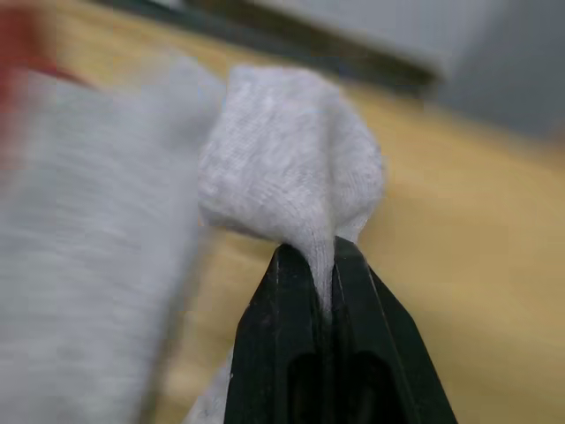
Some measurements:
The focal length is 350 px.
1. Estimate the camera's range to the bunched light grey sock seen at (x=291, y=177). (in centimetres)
8.1 centimetres
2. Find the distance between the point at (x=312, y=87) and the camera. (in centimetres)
10.0 centimetres
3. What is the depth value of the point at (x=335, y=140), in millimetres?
98 millimetres
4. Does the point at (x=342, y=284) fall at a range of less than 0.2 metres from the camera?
yes
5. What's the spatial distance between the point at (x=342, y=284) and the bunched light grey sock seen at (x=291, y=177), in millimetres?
28 millimetres
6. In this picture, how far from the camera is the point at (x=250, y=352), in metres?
0.061 metres
